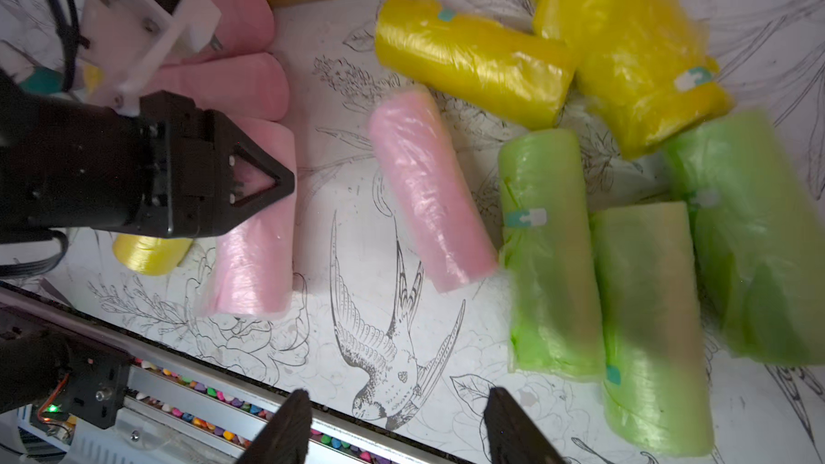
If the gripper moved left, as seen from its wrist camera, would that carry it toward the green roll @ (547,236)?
no
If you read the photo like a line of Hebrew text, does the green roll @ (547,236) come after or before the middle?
before
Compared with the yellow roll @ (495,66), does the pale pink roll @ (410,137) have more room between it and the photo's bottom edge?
no
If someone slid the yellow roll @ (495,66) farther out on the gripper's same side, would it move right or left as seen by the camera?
right
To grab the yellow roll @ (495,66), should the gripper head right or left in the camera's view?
right
